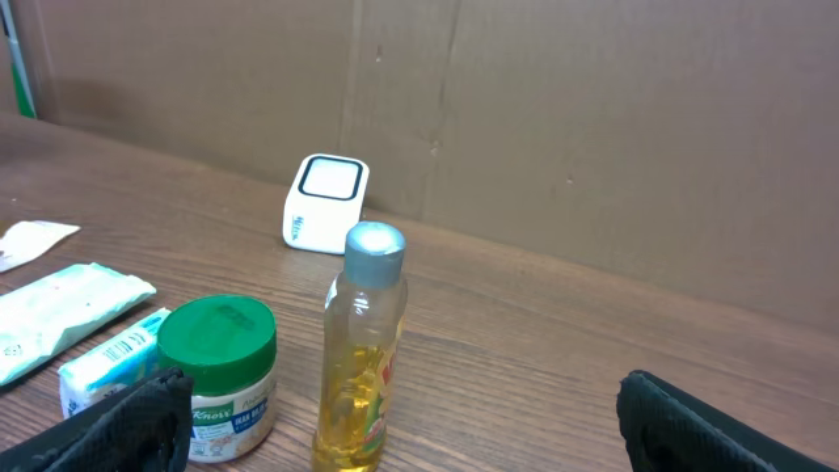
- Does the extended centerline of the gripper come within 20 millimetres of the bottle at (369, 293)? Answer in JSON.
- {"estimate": false}
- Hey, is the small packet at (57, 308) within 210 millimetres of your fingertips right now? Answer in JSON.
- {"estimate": false}
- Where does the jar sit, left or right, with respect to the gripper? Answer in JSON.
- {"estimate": "left"}
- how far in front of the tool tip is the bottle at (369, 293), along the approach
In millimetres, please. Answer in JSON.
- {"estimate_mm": 113}
